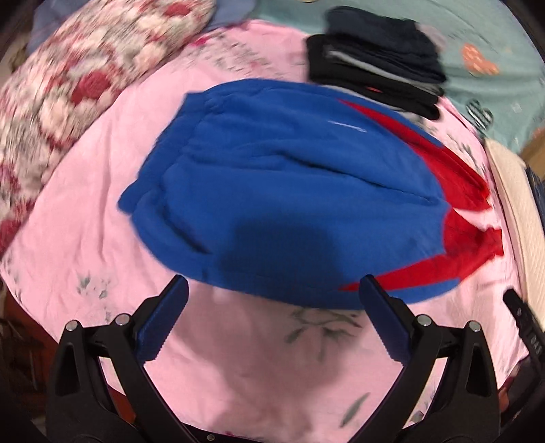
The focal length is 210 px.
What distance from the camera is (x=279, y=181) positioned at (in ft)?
0.655

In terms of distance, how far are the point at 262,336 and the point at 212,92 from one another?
0.988 feet

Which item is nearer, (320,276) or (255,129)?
(320,276)

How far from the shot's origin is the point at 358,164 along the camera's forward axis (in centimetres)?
23.4

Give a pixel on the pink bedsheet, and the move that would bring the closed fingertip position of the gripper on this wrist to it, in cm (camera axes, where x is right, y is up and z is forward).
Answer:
[102, 204], offset (-19.1, 4.8, 4.8)

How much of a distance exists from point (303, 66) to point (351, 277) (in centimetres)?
41.4

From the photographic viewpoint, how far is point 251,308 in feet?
0.507

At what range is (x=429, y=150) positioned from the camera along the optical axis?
289 mm

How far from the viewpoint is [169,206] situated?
0.577 feet

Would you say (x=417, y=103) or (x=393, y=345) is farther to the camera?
(x=417, y=103)

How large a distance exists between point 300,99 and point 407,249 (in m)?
0.243

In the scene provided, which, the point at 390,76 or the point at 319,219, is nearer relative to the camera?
the point at 319,219

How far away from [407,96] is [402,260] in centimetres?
26.9

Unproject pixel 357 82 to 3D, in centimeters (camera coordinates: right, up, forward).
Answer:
(12.9, 20.4, 25.2)

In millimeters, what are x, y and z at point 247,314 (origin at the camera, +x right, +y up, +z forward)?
(-20, -77, 151)

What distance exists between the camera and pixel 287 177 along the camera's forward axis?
20.4 cm

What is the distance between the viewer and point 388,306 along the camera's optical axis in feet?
0.247

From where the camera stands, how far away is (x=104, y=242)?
6.20 inches
